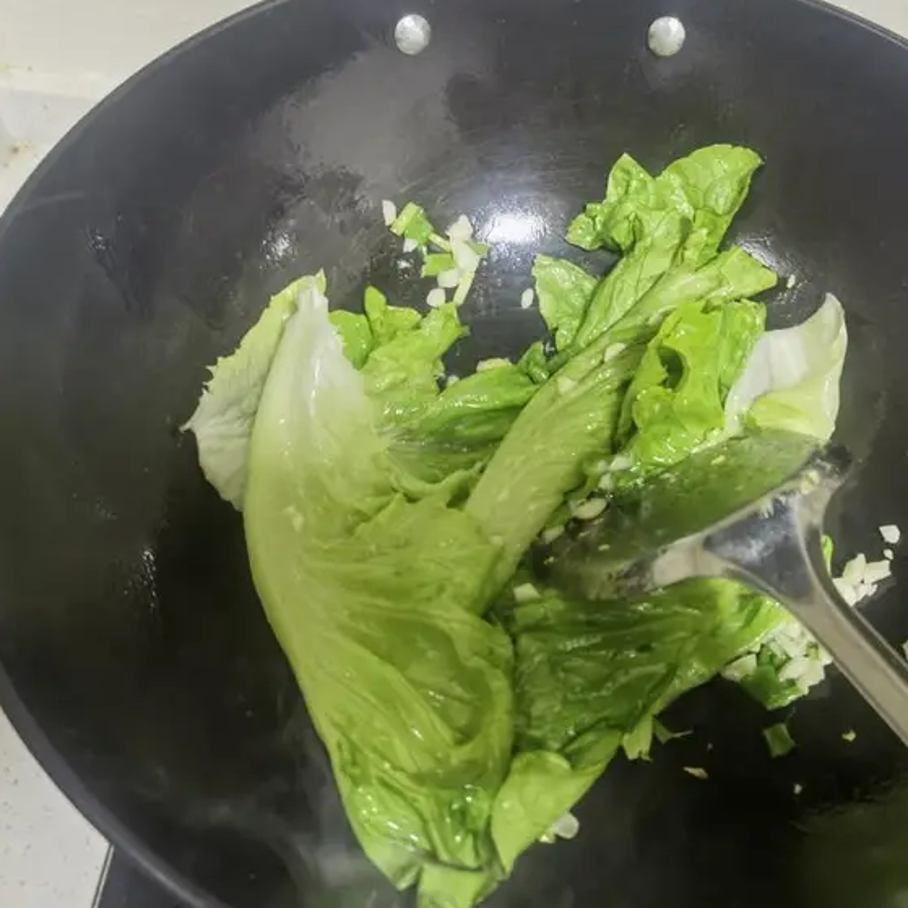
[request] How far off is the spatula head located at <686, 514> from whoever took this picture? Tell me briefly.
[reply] From the viewpoint of this photo, the spatula head located at <686, 514> is 48.6 cm away.
